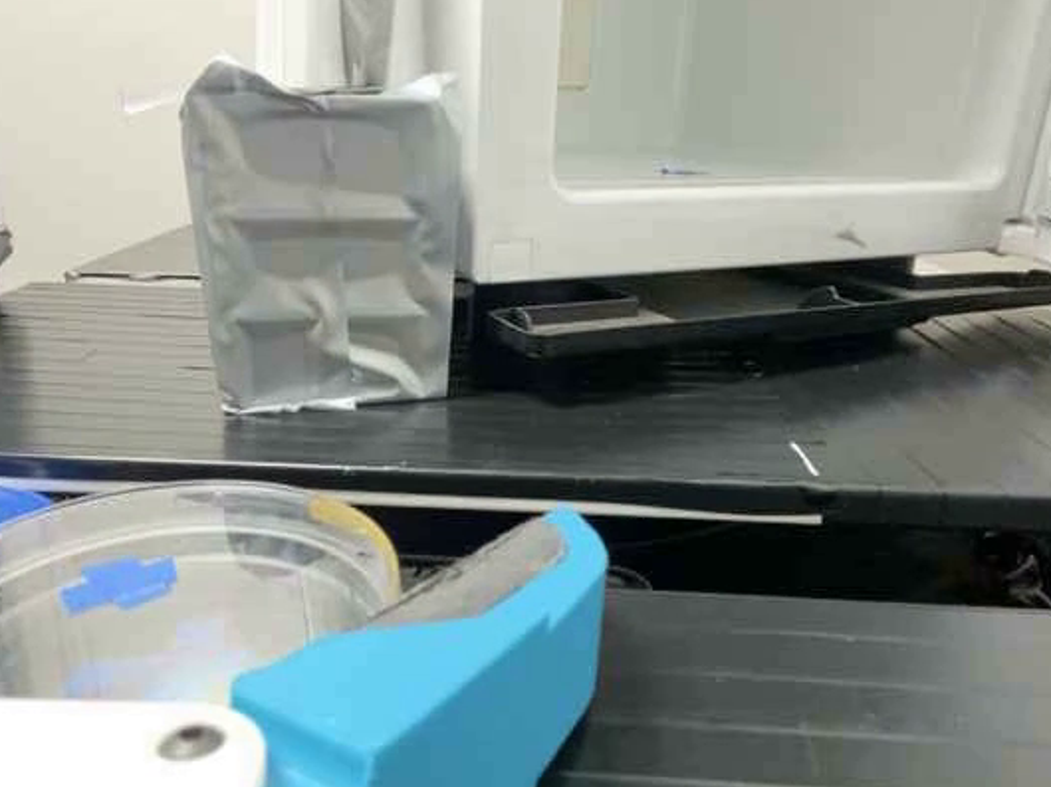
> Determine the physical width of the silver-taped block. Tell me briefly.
About 0.092 metres, judging by the image.
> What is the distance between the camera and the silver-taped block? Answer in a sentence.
I'd estimate 0.311 metres.
